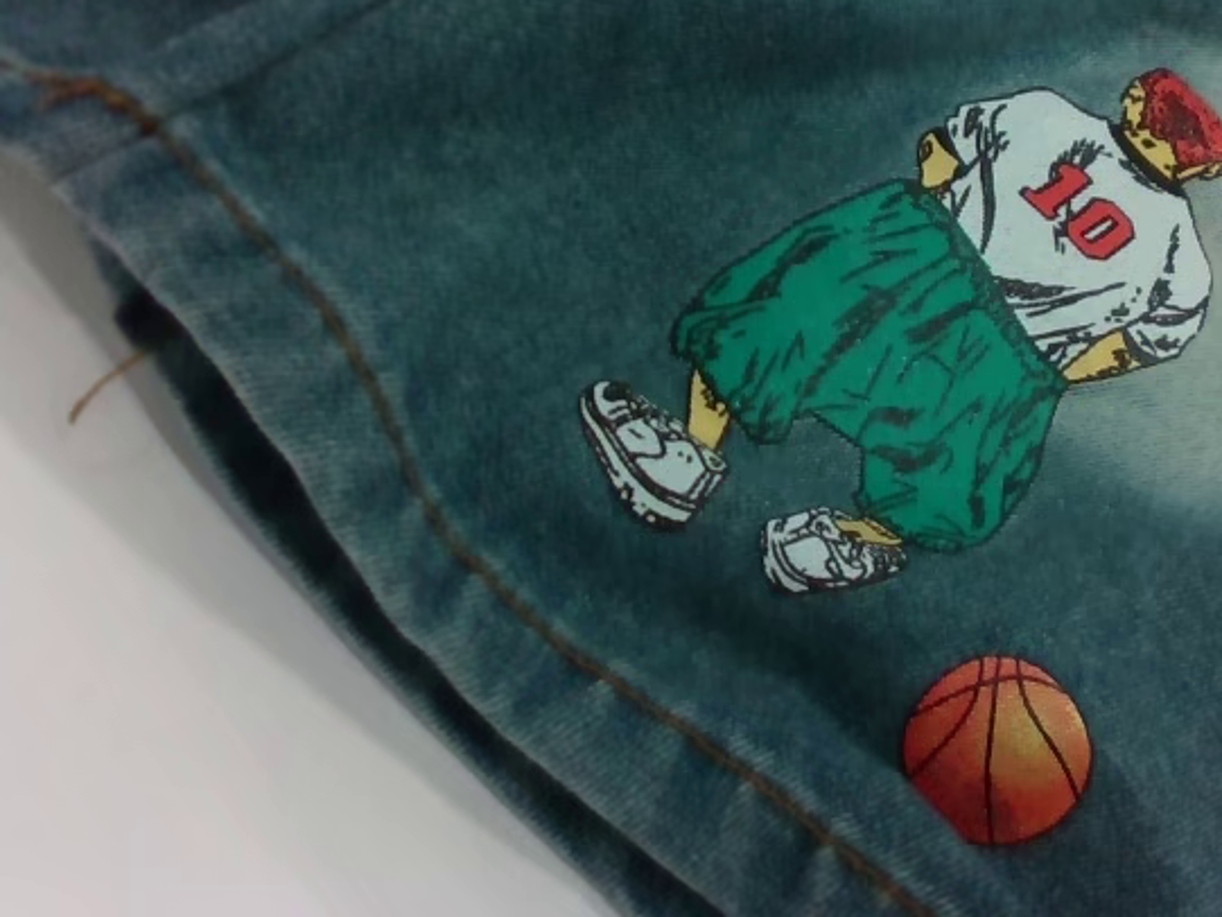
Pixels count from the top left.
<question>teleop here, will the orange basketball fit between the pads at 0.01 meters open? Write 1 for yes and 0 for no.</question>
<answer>0</answer>
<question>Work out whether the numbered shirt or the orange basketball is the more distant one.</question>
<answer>The numbered shirt.</answer>
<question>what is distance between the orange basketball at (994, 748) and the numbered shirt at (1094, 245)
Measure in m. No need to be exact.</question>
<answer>Roughly 0.10 meters.</answer>
